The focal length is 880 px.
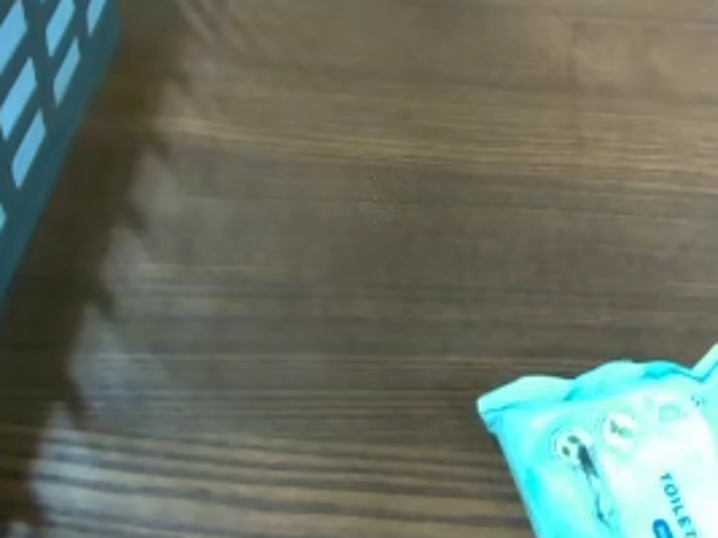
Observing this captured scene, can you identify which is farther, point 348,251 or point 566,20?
point 566,20

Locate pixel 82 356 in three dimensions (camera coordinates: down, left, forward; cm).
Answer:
(2.8, 9.0, 30.2)

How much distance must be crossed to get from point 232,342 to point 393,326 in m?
0.055

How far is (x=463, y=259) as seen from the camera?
12.86 inches

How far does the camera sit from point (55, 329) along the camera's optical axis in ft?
1.010

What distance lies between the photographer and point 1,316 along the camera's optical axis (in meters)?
0.310

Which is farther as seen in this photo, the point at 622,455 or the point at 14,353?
the point at 14,353

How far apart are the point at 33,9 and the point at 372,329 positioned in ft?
0.486

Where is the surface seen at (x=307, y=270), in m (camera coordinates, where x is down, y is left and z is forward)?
(0.000, 0.017, 0.323)

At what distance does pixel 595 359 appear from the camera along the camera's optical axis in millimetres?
304

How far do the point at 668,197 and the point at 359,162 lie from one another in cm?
12.7

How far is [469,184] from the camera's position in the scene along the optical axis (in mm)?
347

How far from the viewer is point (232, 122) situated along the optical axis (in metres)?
0.363

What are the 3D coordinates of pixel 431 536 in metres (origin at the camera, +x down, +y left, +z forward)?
(0.080, -0.023, 0.270)

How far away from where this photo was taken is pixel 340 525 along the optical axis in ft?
0.893

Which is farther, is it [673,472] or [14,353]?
[14,353]

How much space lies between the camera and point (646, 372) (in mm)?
271

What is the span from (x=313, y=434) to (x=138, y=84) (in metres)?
0.175

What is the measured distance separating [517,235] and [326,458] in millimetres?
113

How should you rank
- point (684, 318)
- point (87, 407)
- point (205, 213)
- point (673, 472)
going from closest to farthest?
point (673, 472) → point (87, 407) → point (684, 318) → point (205, 213)

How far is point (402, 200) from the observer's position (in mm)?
342

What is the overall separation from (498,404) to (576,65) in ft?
0.606

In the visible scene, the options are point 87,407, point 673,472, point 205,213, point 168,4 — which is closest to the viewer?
point 673,472
